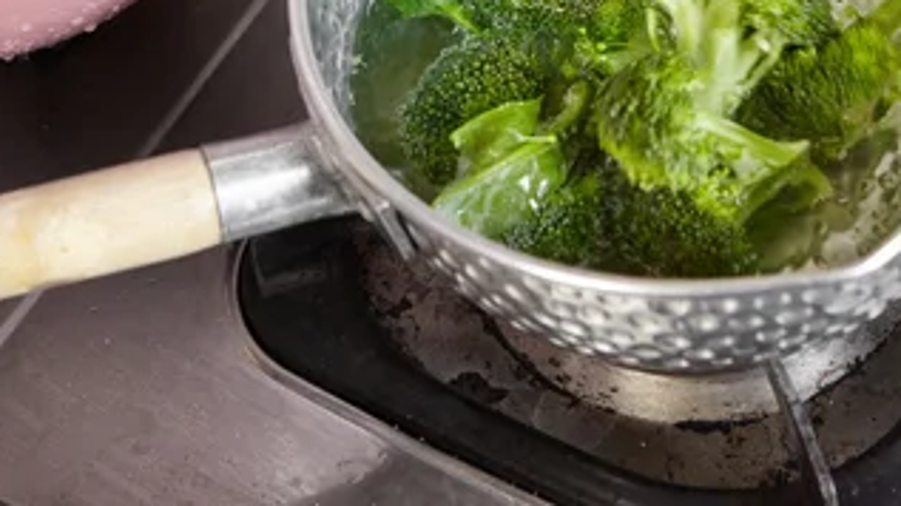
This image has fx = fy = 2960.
Query: Say how far the pot handle @ (18, 245) is from the cooked broccoli @ (632, 231). Give it in millimetres. Answer in a sentence.
Result: Measured in 3D, the distance from the pot handle @ (18, 245) to the cooked broccoli @ (632, 231) is 141 millimetres.
Query: I'd like to know the distance between the surface at (44, 311) and the broccoli floret @ (694, 132). Give it in millimetres. Answer in a sentence.
Result: The vector from the surface at (44, 311) to the broccoli floret @ (694, 132) has a length of 199 millimetres.
Query: Estimate the distance between the camera and the broccoli floret @ (694, 132). Give it in millimetres. Answer in a sentence.
Result: The broccoli floret @ (694, 132) lies at roughly 679 millimetres from the camera.
Query: Need depth of the pot handle @ (18, 245) from the camera. Give it in millimetres. Answer in a sentence.
Result: By my estimate, the pot handle @ (18, 245) is 667 millimetres from the camera.
